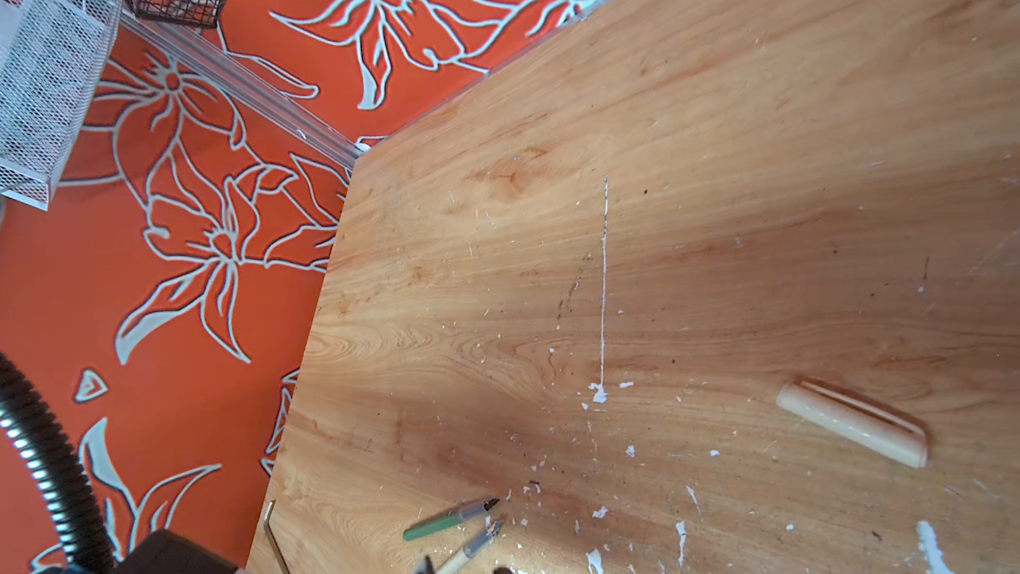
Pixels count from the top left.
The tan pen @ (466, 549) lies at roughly 34.8 cm from the camera.
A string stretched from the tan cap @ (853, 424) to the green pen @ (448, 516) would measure 28.4 cm.
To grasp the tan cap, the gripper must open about 2.2 cm.
